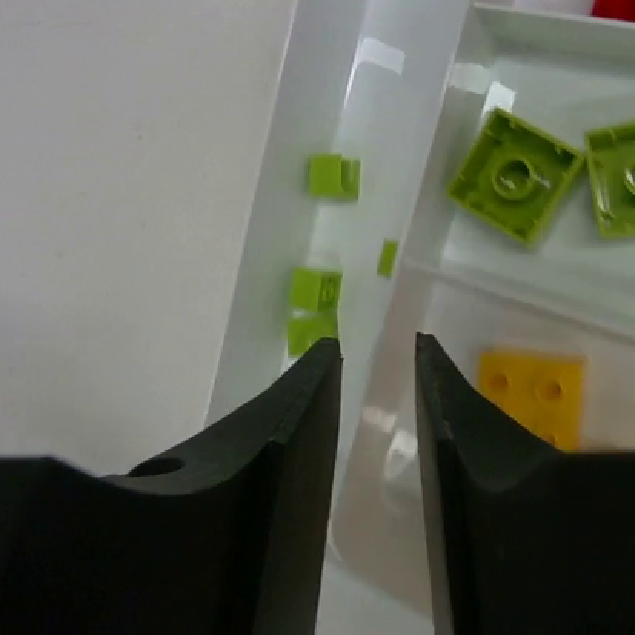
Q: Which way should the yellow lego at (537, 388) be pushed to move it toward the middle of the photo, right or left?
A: Left.
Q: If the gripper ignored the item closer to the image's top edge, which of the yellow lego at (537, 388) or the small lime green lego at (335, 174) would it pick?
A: The yellow lego.
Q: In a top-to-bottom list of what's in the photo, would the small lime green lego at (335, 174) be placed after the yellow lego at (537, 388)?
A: No.
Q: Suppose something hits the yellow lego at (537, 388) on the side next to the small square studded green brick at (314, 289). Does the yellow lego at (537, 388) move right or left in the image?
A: Right.
